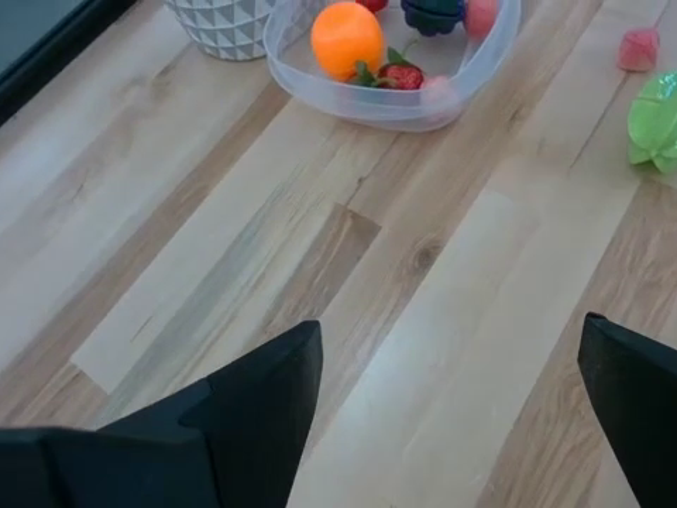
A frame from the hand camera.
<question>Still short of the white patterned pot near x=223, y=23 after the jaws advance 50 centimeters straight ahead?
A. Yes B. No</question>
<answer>B.</answer>
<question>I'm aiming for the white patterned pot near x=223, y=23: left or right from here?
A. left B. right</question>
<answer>A.</answer>
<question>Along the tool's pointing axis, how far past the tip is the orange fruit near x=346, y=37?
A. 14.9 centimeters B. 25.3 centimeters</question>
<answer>B.</answer>
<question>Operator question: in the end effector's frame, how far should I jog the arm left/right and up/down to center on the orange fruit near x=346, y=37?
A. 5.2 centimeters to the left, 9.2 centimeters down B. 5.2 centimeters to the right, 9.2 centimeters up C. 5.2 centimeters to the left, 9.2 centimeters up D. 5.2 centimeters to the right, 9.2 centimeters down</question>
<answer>C.</answer>
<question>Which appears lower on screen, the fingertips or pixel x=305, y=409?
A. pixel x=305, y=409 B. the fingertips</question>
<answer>A.</answer>
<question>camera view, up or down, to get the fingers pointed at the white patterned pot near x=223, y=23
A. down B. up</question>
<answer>B.</answer>
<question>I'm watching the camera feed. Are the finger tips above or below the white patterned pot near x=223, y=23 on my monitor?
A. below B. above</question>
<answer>A.</answer>
